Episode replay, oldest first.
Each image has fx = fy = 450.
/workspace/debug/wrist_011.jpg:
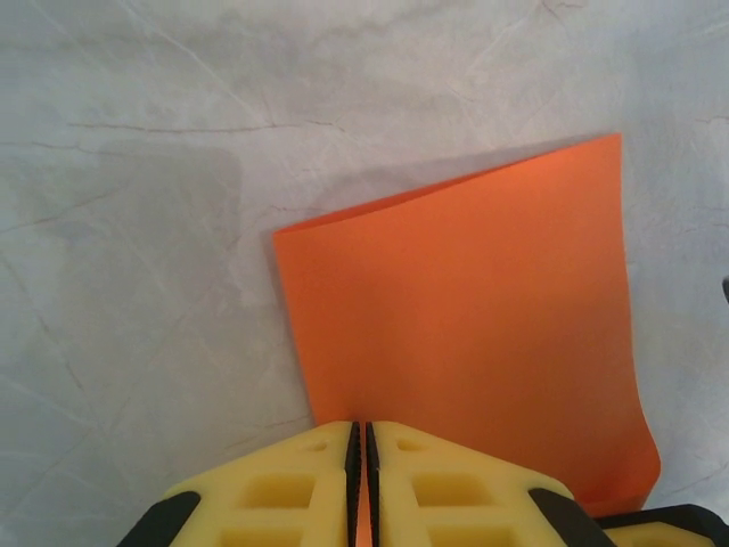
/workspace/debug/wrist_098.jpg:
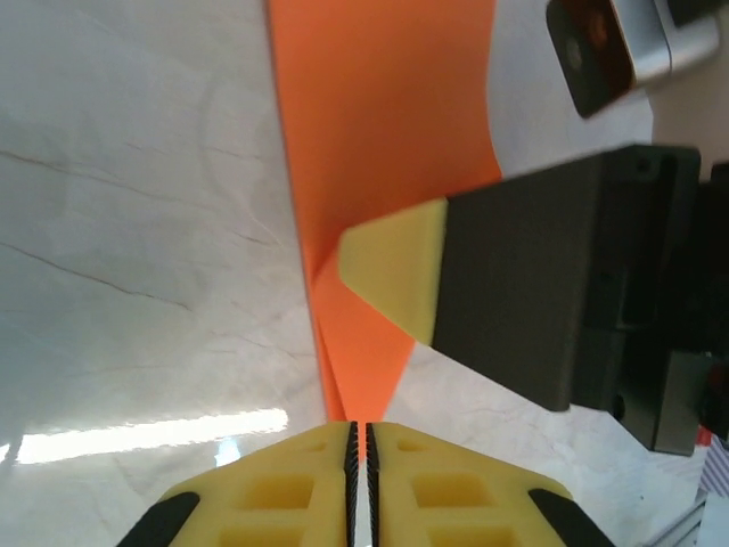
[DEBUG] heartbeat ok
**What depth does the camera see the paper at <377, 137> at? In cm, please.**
14.9 centimeters

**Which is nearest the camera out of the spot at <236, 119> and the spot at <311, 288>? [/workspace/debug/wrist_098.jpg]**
the spot at <236, 119>

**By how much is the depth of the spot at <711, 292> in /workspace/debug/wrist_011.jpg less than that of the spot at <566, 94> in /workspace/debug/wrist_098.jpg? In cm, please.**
7.4 centimeters

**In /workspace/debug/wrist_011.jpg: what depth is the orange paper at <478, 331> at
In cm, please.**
10.4 centimeters

